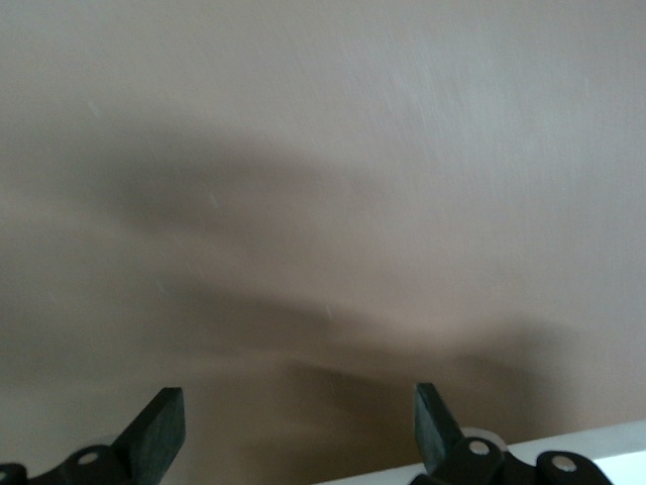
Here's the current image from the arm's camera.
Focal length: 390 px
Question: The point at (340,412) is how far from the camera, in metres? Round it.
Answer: It's about 0.21 metres away.

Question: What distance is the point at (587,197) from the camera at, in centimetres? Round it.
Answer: Roughly 18 centimetres.

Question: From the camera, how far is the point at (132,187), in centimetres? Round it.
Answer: Estimated at 18 centimetres.

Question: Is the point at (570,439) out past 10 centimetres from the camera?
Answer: Yes

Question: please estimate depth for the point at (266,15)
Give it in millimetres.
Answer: Its depth is about 159 millimetres.

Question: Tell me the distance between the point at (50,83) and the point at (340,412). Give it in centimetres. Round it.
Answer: approx 21 centimetres

